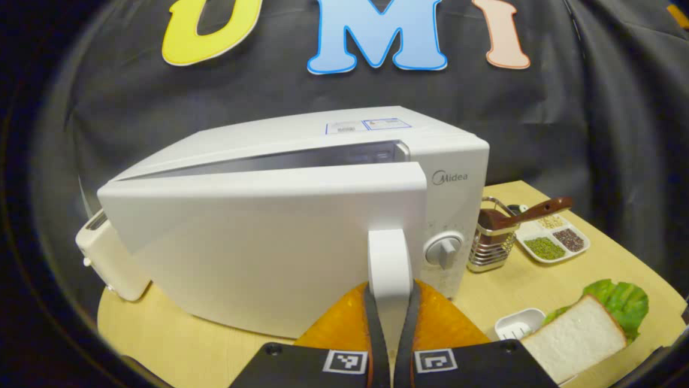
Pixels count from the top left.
Estimate the real-world distance between the spot at pixel 579,259 and the round white control dial at 442,250. Tell me briefly. -> 0.382 m
Taking 0.5 m as the threshold, is the round white control dial at 442,250 beyond it from the camera? Write 1 for yes and 0 for no. -> 0
How far away does the white box-shaped microwave oven at 361,153 sit from the point where this was shot? Tell me briefly. -> Approximately 0.195 m.
Compute the depth of the spot at pixel 480,183 in camera coordinates. Tell me briefly. -> Close to 0.196 m.
Estimate how far from the lens the spot at pixel 579,259 is. Tell me briefly. -> Looks like 0.293 m.
The white box-shaped microwave oven at 361,153 from the spot at pixel 400,189, distance? Tell me briefly. -> Roughly 0.079 m in a straight line.
From the camera, how far is the spot at pixel 243,187? Tell me briefly. -> Maybe 0.133 m.
Say the depth of the spot at pixel 400,189. Tell me briefly. -> About 0.125 m from the camera.
